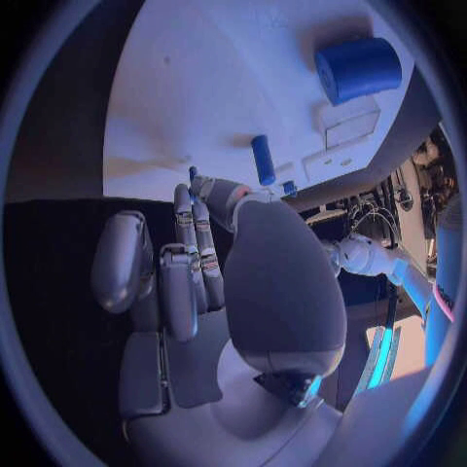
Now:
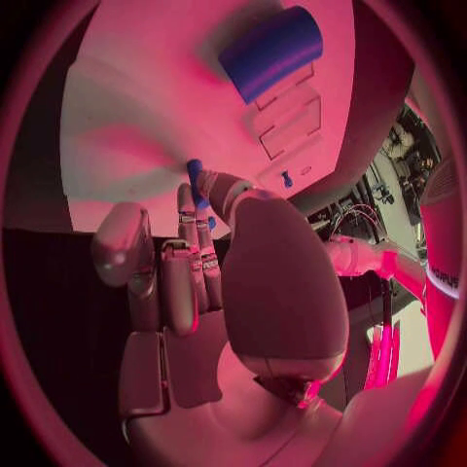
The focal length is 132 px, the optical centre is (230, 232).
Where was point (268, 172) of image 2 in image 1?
[315, 158]
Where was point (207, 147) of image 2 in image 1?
[275, 125]
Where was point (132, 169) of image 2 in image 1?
[195, 132]
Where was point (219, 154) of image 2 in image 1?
[282, 133]
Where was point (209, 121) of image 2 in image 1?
[286, 101]
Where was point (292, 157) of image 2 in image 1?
[339, 149]
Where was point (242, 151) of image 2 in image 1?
[302, 135]
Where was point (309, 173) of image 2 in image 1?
[348, 165]
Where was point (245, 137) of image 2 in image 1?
[309, 124]
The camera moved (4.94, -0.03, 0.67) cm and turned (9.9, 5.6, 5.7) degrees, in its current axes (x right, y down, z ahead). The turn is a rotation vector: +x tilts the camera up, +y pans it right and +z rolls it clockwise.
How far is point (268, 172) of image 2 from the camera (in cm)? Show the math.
Match in image 1: (315, 158)
Lens distortion: too large to triangulate
Estimated depth ≈ 18.9 cm
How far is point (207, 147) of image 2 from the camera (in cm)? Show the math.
Match in image 1: (275, 125)
Lens distortion: too large to triangulate
Estimated depth ≈ 12.3 cm
